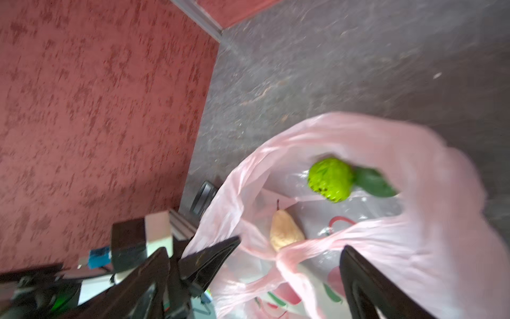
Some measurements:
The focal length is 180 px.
To get to the dark green fruit at x=369, y=178, must the beige pear-shaped fruit at x=285, y=234 move right or left in the picture?
Answer: Right.
Answer down or up: on screen, which way is the beige pear-shaped fruit at x=285, y=234 from the dark green fruit at x=369, y=178?
Answer: Down.
